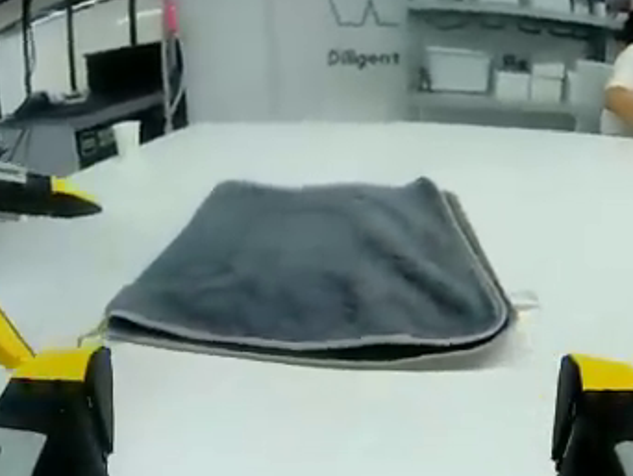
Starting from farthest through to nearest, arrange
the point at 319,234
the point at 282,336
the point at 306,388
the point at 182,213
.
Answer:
1. the point at 182,213
2. the point at 319,234
3. the point at 282,336
4. the point at 306,388

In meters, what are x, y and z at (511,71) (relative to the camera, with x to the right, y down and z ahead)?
(1.419, -1.158, 2.382)

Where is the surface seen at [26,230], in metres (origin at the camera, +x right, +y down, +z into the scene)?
(-0.474, 0.008, 0.515)

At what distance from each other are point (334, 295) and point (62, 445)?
1.022 ft

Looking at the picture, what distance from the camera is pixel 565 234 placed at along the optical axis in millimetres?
456

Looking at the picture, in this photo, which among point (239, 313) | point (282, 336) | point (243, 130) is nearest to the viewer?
point (282, 336)

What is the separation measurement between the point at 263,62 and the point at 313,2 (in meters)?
0.583

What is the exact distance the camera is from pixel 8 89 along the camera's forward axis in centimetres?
384.2

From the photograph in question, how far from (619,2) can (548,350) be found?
3177mm

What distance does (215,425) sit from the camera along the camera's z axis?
24.3 cm

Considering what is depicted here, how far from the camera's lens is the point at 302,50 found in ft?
8.722

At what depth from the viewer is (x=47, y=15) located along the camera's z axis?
331.2 cm

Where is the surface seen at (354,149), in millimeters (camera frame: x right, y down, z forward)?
(88, -203, 882)

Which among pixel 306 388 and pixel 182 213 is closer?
pixel 306 388

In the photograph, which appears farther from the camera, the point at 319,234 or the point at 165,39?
the point at 165,39

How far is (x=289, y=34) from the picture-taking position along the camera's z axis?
2.610 meters

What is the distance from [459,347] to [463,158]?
1.997 ft

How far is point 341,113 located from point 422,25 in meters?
0.908

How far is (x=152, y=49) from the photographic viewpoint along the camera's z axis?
2.811 metres

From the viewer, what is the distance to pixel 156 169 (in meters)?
0.802

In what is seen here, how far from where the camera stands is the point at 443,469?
202mm

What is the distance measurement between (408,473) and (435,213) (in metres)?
0.365

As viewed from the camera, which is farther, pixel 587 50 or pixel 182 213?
pixel 587 50
